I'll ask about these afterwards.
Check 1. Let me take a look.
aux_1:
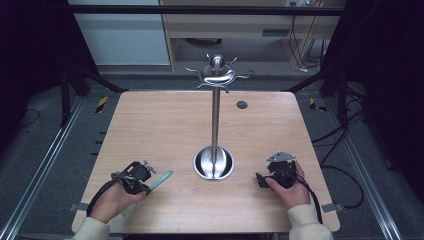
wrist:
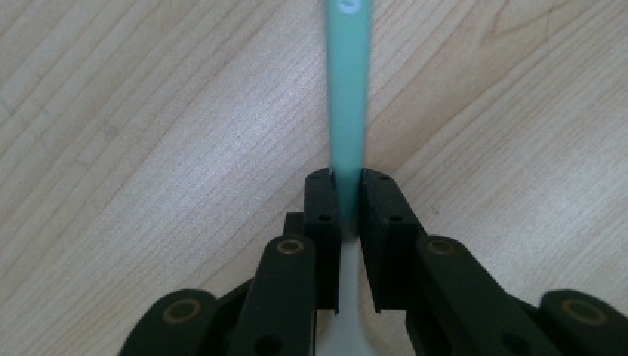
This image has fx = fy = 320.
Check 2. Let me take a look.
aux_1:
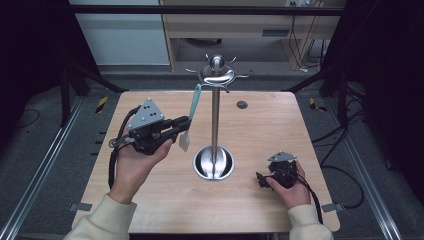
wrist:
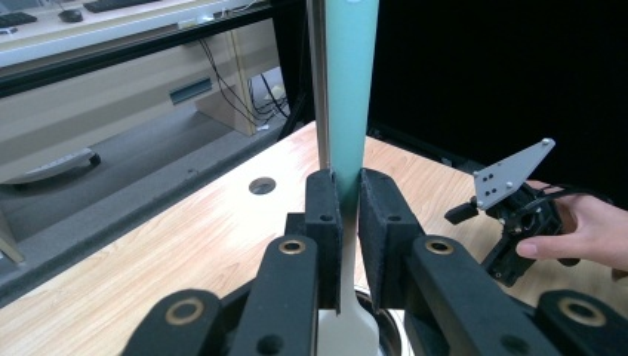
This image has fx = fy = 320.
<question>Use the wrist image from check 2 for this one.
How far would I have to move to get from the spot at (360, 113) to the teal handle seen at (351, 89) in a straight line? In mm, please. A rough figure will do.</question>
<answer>8 millimeters.</answer>
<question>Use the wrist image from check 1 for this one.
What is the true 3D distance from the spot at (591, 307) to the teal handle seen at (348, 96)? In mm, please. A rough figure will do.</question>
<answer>69 millimeters.</answer>
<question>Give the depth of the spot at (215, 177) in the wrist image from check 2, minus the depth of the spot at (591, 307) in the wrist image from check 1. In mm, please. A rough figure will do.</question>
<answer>1516 millimeters.</answer>
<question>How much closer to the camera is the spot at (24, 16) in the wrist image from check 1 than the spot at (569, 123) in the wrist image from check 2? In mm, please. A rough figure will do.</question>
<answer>777 millimeters.</answer>
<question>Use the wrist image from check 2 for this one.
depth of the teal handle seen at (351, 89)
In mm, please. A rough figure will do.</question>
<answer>85 millimeters.</answer>
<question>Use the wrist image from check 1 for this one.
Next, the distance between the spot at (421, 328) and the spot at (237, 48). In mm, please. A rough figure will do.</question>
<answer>99 millimeters.</answer>
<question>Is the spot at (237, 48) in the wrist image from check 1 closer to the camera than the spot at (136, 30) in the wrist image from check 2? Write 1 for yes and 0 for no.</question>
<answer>1</answer>
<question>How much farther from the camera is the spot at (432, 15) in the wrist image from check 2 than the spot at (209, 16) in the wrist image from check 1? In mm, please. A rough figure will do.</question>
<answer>901 millimeters.</answer>
